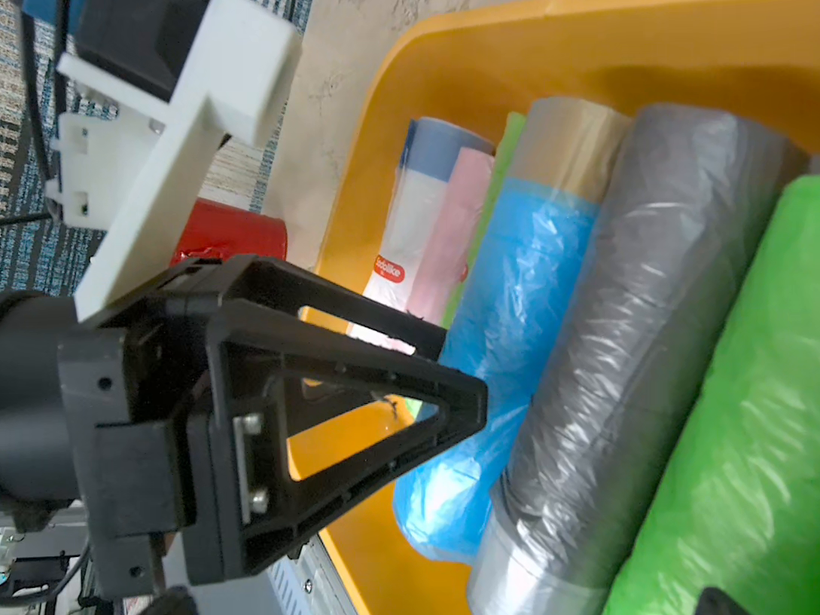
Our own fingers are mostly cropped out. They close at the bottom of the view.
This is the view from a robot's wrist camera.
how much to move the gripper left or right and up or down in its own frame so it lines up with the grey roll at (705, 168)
right by 6.3cm, up by 6.4cm

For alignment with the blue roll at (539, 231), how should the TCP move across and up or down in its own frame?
right by 3.0cm, up by 4.0cm

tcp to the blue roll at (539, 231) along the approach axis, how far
9.8cm

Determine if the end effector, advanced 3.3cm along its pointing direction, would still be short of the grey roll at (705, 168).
yep

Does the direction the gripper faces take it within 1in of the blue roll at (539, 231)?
nope

